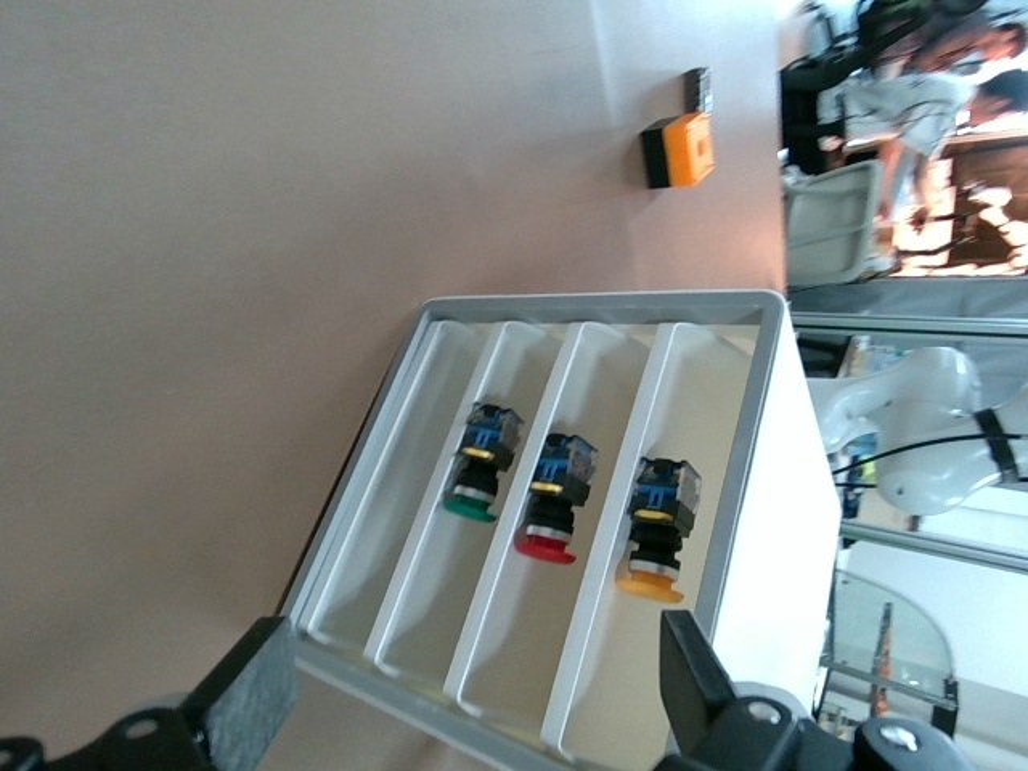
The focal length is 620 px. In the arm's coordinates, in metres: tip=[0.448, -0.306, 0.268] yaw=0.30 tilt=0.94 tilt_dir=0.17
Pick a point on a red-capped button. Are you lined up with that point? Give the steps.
Red-capped button: at (553, 501)
Where the gripper would land, going straight down: (80, 458)
Gap right in the picture ~ 0.191 m
Gap up in the picture ~ -0.049 m
Picture right, in the arm's axes = (cos(yaw), sin(yaw)) = (cos(0.30), sin(0.30)) = (0.955, 0.296)
Picture up, in the arm's axes = (-sin(yaw), cos(yaw)) = (-0.296, 0.955)
Move = gap right * picture right + gap up * picture up = 0.191 * (0.955, 0.296) + (-0.049) * (-0.296, 0.955) = (0.197, 0.010) m
Target = tip + move = (0.448, -0.306) + (0.197, 0.010) = (0.645, -0.296) m
Distance to move = sqrt(0.197**2 + 0.010**2) = 0.197 m
Lined up (within 0.02 m)? 0.197 >= 0.02, so no
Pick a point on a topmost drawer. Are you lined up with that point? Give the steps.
Topmost drawer: at (707, 402)
Where the gripper would land, going straight down: (80, 458)
Gap right in the picture ~ 0.260 m
Gap up in the picture ~ 0.009 m
Picture right, in the arm's axes = (cos(yaw), sin(yaw)) = (cos(0.30), sin(0.30)) = (0.955, 0.296)
Picture up, in the arm's axes = (-sin(yaw), cos(yaw)) = (-0.296, 0.955)
Move = gap right * picture right + gap up * picture up = 0.260 * (0.955, 0.296) + 0.009 * (-0.296, 0.955) = (0.246, 0.086) m
Target = tip + move = (0.448, -0.306) + (0.246, 0.086) = (0.694, -0.220) m
Distance to move = sqrt(0.246**2 + 0.086**2) = 0.261 m
Lined up (within 0.02 m)? 0.261 >= 0.02, so no
